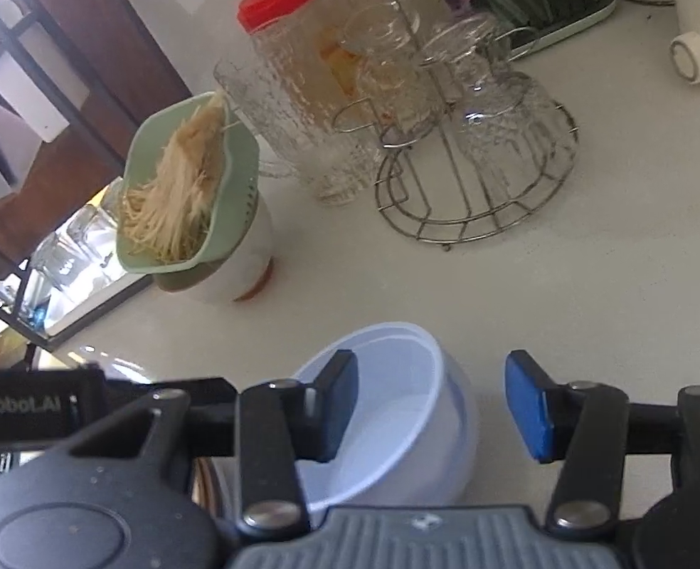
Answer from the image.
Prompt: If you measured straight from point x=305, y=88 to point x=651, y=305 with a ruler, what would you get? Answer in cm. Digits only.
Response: 30.2

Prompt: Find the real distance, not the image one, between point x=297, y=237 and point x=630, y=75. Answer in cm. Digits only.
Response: 32.6

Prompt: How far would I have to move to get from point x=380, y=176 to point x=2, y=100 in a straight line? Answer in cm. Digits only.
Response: 37.1

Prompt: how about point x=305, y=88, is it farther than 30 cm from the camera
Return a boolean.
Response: true

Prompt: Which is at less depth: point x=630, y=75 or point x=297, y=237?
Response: point x=630, y=75

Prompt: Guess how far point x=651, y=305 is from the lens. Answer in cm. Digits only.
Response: 26.8

